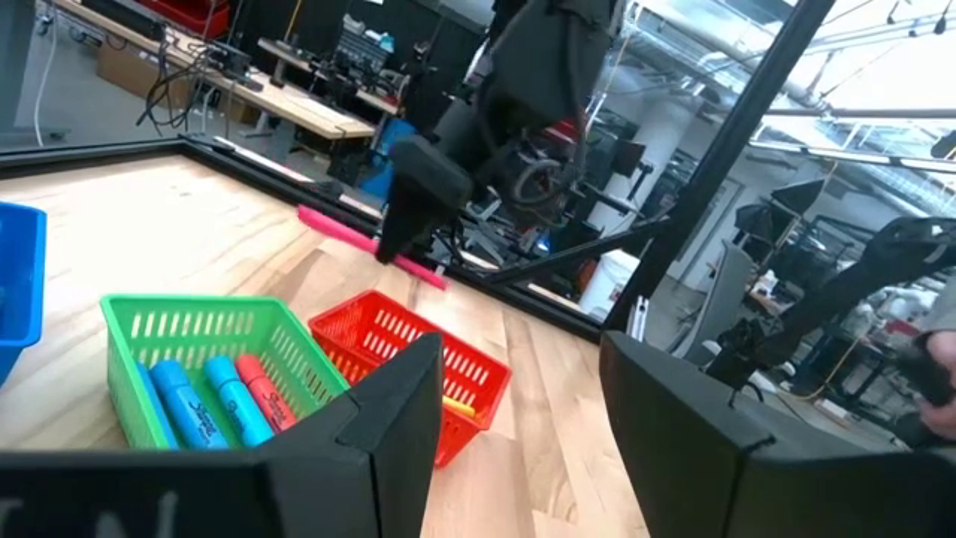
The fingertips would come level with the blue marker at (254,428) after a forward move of 14.4 cm.
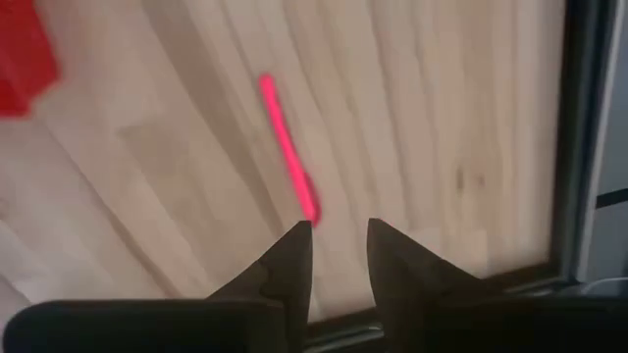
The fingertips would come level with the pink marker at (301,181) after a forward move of 15.4 cm.
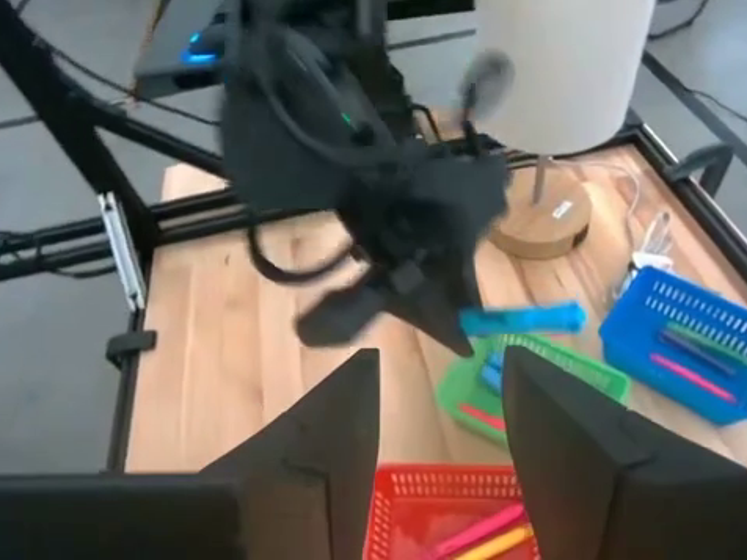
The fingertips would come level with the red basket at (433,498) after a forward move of 27.5 cm.
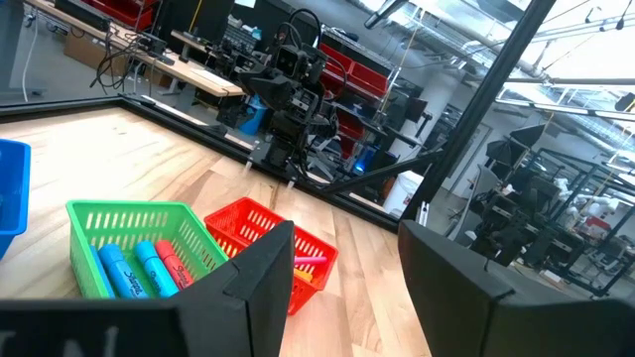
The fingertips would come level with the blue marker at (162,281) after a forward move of 14.9 cm.
